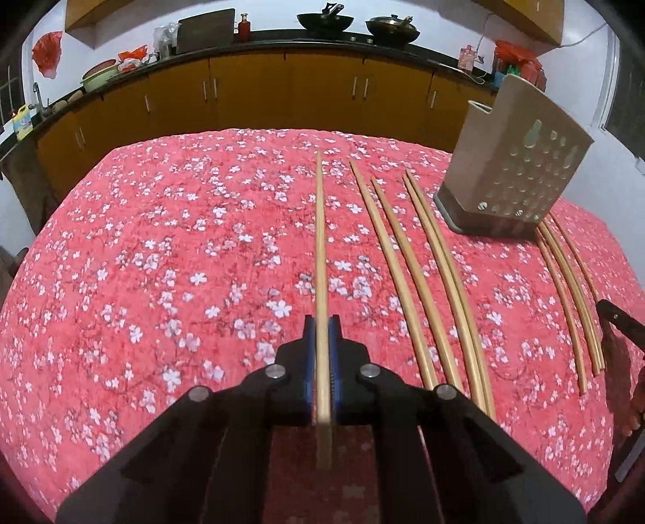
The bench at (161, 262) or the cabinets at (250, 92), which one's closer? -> Going with the bench.
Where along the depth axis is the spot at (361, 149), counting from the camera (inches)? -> It's about 10.5 in away.
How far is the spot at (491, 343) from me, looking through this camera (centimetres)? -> The spot at (491, 343) sits about 12.7 cm away.
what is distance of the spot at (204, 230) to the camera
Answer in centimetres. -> Depth: 16.8 cm.
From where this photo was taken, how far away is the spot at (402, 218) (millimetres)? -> 194 mm.
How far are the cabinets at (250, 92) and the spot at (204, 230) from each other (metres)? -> They're about 1.184 m apart.
